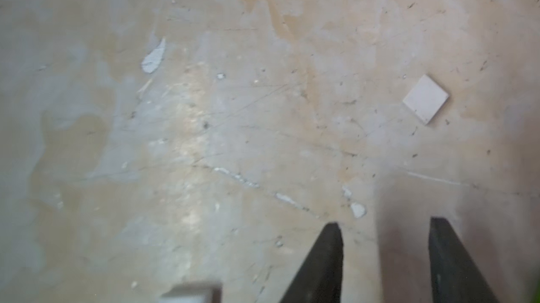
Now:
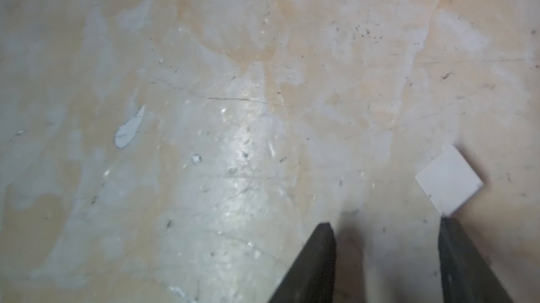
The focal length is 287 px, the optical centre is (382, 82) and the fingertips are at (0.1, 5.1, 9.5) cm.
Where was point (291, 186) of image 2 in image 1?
[303, 89]
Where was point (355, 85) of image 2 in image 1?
[344, 14]
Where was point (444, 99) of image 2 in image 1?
[411, 22]
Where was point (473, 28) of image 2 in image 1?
out of view
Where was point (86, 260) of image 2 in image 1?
[136, 159]
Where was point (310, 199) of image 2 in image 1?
[319, 96]
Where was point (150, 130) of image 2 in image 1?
[174, 57]
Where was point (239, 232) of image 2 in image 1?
[266, 124]
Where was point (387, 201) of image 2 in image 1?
[377, 91]
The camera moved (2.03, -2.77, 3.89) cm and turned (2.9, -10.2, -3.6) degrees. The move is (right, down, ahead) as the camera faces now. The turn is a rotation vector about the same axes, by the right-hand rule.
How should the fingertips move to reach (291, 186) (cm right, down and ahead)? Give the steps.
In image 1: (303, 89)
Lens distortion: small
With the camera's turn undone = (303, 89) rotated by (-2.9, 10.2, 3.6) degrees = (355, 100)
Shift in y = 100 - 186 = -86 px
Pixels from centre = 100 - 82 = 18 px
Depth = (focal length * move down - pixels from centre * move ahead) / shift = (287 * (-2.77) - 18 * 3.89) / (-86) = (-794.99 - 70.02) / (-86) = -865.01 / (-86) = 10.1 cm
Right of the camera ~ -3.2 cm
Down from the camera ~ 3.4 cm
Offset = (right, down, depth) - fingertips = (-3.2, 3.4, 10.1) - (0.1, 5.1, 9.5) = (-3.3, -1.7, 0.6) cm
Would the fingertips close on that exact spot? maybe
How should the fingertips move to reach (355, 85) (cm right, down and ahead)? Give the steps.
In image 1: (344, 14)
Lens distortion: small, but non-square pixels can throw off triangulation
Depth by eye ~ 11.8 cm
Right of the camera = (x - centre x) * depth / focal length = (355 - 382) * 11.8 / 287 = -1.1 cm
Down from the camera = (y - centre y) * depth / focal length = (85 - 82) * 11.8 / 287 = 0.1 cm
Offset = (right, down, depth) - fingertips = (-1.1, 0.1, 11.8) - (0.1, 5.1, 9.5) = (-1.2, -5.0, 2.3) cm
Would the fingertips close on that exact spot? no
